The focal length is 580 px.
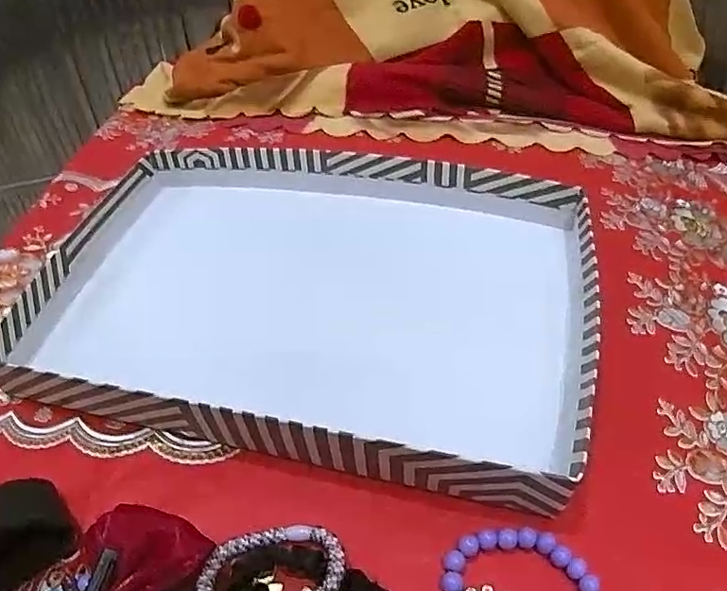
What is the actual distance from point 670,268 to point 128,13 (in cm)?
80.5

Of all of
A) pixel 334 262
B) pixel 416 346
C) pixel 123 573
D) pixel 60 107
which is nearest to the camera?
pixel 123 573

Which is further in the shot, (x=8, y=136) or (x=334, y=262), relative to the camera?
(x=8, y=136)

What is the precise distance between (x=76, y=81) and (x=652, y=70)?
83.8cm

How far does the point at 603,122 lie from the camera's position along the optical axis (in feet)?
1.709

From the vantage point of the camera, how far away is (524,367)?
1.002 feet

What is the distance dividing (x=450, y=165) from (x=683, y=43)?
46.3 cm

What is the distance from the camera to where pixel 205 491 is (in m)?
0.260

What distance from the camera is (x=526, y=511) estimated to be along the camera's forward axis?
24.1cm

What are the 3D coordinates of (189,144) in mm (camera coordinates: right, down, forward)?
(-160, -152, 533)

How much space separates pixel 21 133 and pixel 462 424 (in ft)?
3.320

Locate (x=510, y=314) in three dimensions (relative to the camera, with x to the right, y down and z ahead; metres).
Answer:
(0.086, 0.008, 0.335)

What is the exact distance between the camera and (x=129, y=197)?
0.425 metres

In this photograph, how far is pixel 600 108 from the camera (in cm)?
52.7

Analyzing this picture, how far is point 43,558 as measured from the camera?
0.219m

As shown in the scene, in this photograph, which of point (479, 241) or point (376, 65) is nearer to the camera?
point (479, 241)

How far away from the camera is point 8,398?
12.27 inches

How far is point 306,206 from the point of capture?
16.66 inches

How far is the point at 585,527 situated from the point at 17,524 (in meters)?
0.262

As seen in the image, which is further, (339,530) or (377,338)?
(377,338)

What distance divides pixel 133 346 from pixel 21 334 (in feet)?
0.254

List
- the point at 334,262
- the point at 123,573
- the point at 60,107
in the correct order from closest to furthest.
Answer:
1. the point at 123,573
2. the point at 334,262
3. the point at 60,107

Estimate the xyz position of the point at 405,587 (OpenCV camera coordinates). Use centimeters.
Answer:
(1.9, 12.1, 22.2)
